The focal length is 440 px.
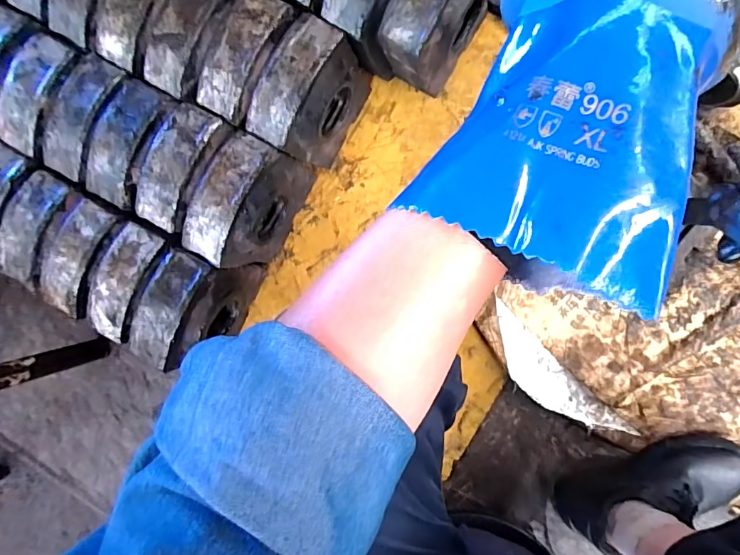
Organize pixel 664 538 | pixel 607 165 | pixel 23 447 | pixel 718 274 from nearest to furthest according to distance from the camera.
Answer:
pixel 607 165
pixel 664 538
pixel 718 274
pixel 23 447

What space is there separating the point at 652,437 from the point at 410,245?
637 mm

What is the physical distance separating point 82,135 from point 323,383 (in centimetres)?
58.6

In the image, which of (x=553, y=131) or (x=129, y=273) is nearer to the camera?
(x=553, y=131)

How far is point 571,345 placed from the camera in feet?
2.053

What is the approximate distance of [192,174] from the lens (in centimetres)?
55.3

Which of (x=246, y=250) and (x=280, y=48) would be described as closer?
(x=280, y=48)

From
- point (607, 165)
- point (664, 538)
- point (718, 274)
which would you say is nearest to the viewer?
point (607, 165)

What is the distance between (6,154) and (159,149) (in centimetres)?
25.2

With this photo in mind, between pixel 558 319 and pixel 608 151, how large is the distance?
20.19 inches

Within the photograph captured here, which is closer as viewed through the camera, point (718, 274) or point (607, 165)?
point (607, 165)

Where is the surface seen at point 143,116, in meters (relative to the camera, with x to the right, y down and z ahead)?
(-0.277, -0.199, 0.566)

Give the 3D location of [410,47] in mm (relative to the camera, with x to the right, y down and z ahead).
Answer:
(49, -267, 514)

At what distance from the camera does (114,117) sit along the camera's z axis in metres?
0.570

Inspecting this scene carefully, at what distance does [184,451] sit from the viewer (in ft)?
0.537

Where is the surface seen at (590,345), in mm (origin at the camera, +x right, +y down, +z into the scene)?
(319, 98, 622)

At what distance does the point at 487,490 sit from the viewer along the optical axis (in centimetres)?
67.9

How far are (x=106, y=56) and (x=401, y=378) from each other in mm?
629

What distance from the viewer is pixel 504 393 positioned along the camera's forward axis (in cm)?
65.6

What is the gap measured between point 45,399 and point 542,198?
3.244 ft

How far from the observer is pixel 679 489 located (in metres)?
0.547

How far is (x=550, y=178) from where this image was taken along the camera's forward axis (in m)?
0.161

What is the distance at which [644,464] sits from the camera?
60.9 cm
